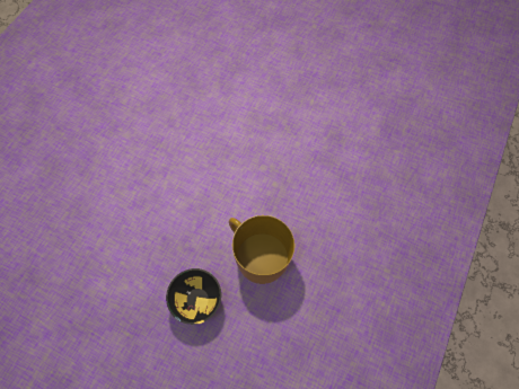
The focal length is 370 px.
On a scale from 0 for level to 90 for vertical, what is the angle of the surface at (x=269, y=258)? 0 deg
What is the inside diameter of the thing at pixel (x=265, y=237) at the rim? 9.2 centimeters
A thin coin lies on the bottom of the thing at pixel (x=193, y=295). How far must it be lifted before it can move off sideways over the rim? 4.0 centimeters
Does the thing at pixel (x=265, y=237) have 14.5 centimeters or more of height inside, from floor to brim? No
